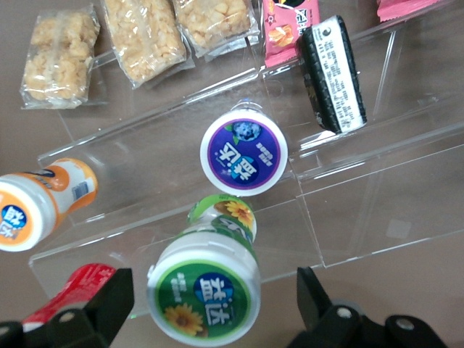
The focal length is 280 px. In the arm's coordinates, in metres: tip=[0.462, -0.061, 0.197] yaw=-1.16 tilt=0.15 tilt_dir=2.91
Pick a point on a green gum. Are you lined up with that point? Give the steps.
Green gum: pixel (206, 287)
Spot straight below the gripper: (217, 270)
Error right in the picture ≈ -0.001 m
Error up in the picture ≈ 0.007 m (measured parallel to the ground, though from here the point appears below the landing spot)
Picture right, in the arm's axes = (cos(yaw), sin(yaw)) = (cos(-1.16), sin(-1.16)) = (0.399, -0.917)
Picture up, in the arm's axes = (-sin(yaw), cos(yaw)) = (0.917, 0.399)
Move = error right × picture right + error up × picture up = -0.001 × (0.399, -0.917) + 0.007 × (0.917, 0.399) = (0.006, 0.004) m
Goal = tip + move = (0.462, -0.061) + (0.006, 0.004) = (0.468, -0.057) m
Length of the move = √(0.006² + 0.004²) = 0.007 m
Lined up (within 0.02 m)? 0.007 < 0.02, so yes
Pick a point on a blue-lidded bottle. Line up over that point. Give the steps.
Blue-lidded bottle: pixel (244, 152)
Spot straight below the gripper: (217, 270)
Error right in the picture ≈ 0.014 m
Error up in the picture ≈ 0.060 m
Picture right, in the arm's axes = (cos(yaw), sin(yaw)) = (cos(-1.16), sin(-1.16)) = (0.399, -0.917)
Picture up, in the arm's axes = (-sin(yaw), cos(yaw)) = (0.917, 0.399)
Move = error right × picture right + error up × picture up = 0.014 × (0.399, -0.917) + 0.060 × (0.917, 0.399) = (0.061, 0.011) m
Goal = tip + move = (0.462, -0.061) + (0.061, 0.011) = (0.523, -0.050) m
Length of the move = √(0.061² + 0.011²) = 0.062 m
Already lined up (within 0.02 m)? 0.062 ≥ 0.02, so no
